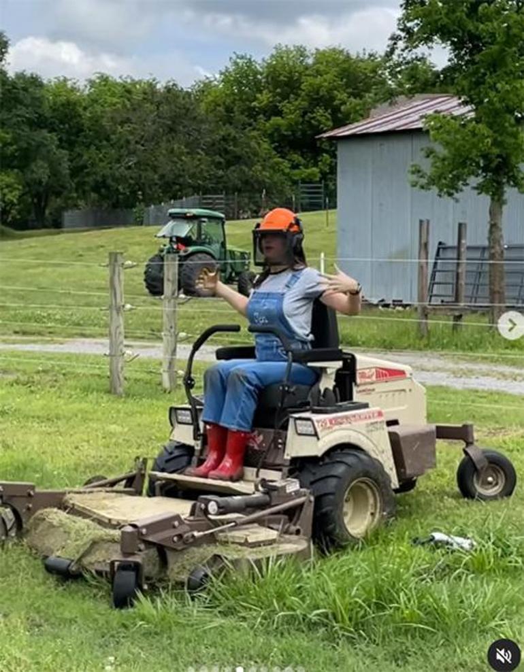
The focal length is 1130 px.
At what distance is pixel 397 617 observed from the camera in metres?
4.32

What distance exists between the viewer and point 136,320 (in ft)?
63.3

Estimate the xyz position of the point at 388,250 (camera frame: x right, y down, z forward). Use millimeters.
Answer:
(2625, -1767, 23344)

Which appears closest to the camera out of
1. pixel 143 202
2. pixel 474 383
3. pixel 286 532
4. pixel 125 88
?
pixel 286 532

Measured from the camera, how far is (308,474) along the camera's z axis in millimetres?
5613

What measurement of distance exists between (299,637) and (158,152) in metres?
49.9

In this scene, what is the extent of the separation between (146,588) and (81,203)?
2245 inches

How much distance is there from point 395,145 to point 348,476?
1832 cm

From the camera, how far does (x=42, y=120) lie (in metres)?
59.6

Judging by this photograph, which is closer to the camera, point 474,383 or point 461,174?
point 474,383

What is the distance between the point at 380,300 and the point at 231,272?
4.35 metres

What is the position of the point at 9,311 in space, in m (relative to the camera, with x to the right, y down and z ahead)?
(-4.62, -0.44, 20.67)

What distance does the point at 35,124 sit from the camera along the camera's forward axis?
5850 centimetres

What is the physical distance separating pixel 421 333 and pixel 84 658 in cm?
1129

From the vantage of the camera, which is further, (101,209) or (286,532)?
(101,209)

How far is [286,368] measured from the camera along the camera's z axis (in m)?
5.78

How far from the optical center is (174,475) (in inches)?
233

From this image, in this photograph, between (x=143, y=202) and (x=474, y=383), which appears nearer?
(x=474, y=383)

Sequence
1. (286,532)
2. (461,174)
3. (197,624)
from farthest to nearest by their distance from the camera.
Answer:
(461,174) → (286,532) → (197,624)

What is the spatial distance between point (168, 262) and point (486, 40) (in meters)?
6.82

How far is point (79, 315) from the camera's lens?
19594mm

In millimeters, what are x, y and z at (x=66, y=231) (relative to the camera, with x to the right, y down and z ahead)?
(-8956, -4782, 51656)

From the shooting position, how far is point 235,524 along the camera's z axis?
198 inches
